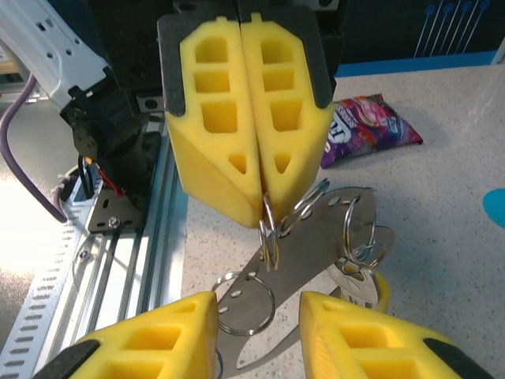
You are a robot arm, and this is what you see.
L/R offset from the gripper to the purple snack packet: 166 millimeters to the right.
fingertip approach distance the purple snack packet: 394 millimeters.
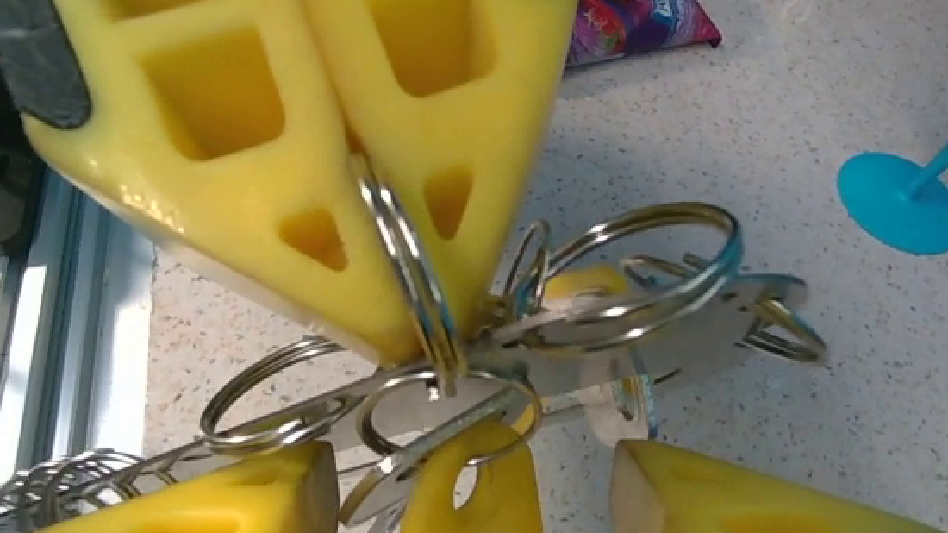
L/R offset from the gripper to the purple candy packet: 107 millimeters to the right.
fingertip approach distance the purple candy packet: 380 millimeters.
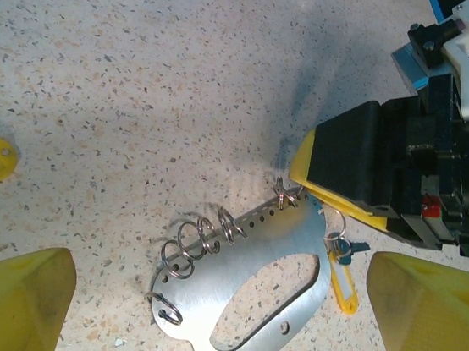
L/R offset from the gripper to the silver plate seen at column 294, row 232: 54 millimeters to the right.
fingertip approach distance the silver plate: 122 millimeters.
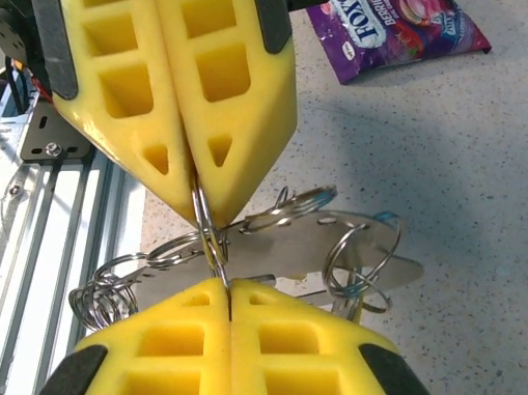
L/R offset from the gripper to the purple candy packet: 179 millimeters to the right.
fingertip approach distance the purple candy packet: 376 millimeters.
